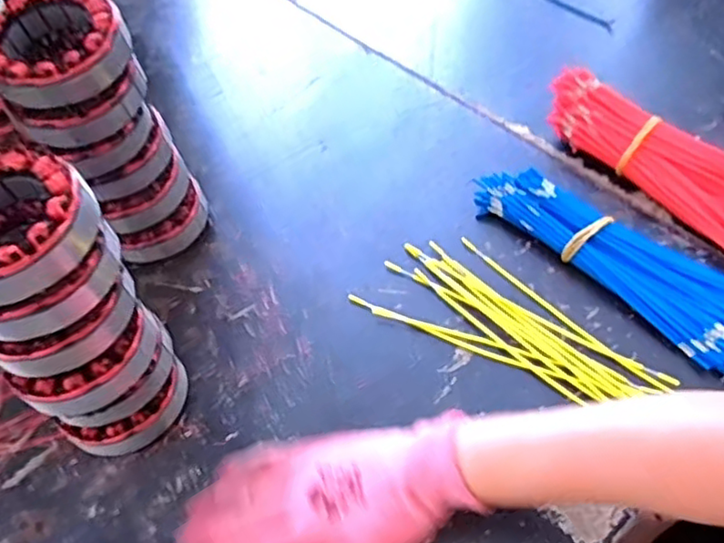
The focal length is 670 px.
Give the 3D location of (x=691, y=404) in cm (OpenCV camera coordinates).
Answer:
(17.4, 6.9, 33.0)

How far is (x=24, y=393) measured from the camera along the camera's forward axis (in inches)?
16.02

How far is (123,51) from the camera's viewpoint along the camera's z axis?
0.469m

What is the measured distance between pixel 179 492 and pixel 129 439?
4.9 centimetres

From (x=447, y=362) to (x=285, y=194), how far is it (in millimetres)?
220

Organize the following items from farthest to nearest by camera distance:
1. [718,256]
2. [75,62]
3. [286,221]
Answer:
[286,221]
[718,256]
[75,62]

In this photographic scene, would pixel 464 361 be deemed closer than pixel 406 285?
Yes

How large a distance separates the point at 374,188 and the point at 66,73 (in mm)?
243

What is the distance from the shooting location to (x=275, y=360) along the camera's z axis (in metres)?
0.500

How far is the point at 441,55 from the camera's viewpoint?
677mm

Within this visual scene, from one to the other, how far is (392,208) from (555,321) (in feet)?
0.565

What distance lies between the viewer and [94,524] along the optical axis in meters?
0.447

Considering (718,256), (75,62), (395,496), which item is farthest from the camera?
(718,256)

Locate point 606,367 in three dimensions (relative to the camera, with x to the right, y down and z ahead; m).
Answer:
(0.169, 0.066, 0.441)

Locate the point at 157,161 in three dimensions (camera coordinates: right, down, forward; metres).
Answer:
(-0.151, -0.079, 0.534)

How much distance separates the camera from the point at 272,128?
0.653 metres

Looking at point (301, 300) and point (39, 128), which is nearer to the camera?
point (39, 128)

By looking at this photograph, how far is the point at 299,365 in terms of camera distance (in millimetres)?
493

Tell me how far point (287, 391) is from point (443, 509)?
0.515 feet

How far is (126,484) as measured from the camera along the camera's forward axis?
18.18 inches

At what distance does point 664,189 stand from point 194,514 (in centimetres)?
41.7

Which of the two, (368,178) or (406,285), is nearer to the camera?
(406,285)

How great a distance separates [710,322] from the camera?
1.442ft
